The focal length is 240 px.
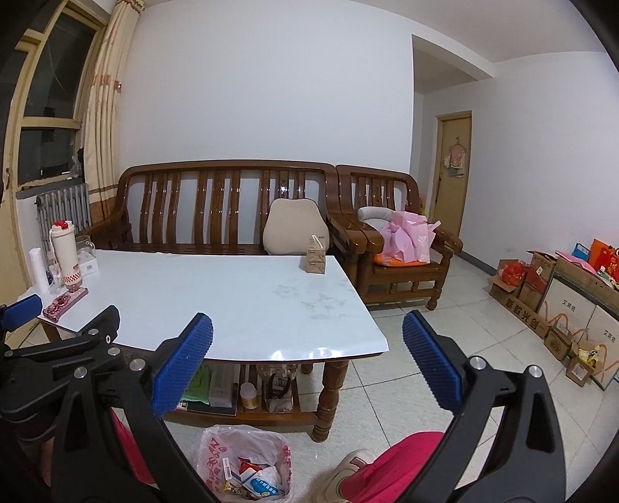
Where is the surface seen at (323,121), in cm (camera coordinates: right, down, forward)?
(9.8, -94.2, 159.4)

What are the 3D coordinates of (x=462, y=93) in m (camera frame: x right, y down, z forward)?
(2.083, -2.107, 2.226)

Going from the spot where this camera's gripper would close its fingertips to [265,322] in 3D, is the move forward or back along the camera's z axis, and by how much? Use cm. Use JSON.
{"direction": "forward", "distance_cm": 34.3}

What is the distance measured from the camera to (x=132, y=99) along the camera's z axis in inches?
47.96

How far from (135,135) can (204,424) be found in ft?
6.396

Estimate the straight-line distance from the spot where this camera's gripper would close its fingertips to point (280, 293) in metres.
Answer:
0.478

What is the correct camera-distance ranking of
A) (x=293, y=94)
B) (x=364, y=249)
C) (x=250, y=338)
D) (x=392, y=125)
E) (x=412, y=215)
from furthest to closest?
(x=392, y=125) → (x=293, y=94) → (x=412, y=215) → (x=364, y=249) → (x=250, y=338)

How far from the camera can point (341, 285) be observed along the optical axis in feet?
2.148

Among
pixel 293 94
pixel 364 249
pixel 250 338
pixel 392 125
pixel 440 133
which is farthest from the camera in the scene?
pixel 440 133

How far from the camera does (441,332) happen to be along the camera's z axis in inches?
48.10

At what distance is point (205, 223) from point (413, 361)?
1558 millimetres

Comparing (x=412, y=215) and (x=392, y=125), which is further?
(x=392, y=125)

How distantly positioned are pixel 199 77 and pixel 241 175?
0.897 metres

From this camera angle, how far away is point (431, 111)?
9.884ft

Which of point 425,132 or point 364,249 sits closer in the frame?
point 364,249

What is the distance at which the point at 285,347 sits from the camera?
0.406 meters

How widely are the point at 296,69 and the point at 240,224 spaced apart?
49.89 inches

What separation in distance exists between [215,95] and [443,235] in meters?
1.860

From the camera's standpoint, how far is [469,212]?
8.161 feet

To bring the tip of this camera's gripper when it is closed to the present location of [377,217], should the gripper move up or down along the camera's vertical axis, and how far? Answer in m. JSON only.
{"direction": "up", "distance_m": 0.256}

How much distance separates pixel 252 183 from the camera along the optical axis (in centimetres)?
162.9

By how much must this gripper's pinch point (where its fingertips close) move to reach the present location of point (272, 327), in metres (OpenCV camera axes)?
(-0.077, 0.123, 0.327)

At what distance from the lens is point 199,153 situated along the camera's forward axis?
151.0cm

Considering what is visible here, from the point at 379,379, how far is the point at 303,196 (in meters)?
1.257

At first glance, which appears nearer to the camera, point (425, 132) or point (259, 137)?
point (259, 137)

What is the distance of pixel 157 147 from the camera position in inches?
55.89

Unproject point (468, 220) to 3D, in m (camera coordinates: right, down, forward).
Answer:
(1.998, -0.349, 2.518)
